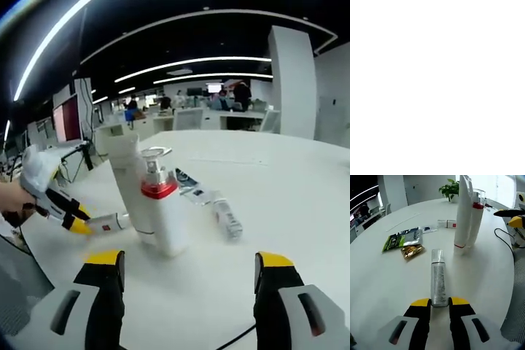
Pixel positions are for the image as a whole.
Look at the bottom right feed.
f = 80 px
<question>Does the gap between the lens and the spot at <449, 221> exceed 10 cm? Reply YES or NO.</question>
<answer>YES</answer>
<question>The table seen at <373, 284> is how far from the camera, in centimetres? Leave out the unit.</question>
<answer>15.5</answer>
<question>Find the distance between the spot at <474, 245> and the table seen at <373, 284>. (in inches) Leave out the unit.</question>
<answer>13.0</answer>
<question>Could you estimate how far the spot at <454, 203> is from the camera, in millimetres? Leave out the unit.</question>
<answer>708</answer>
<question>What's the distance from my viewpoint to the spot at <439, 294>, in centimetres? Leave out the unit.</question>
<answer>10.8</answer>
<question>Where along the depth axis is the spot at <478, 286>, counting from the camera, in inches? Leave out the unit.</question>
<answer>5.7</answer>
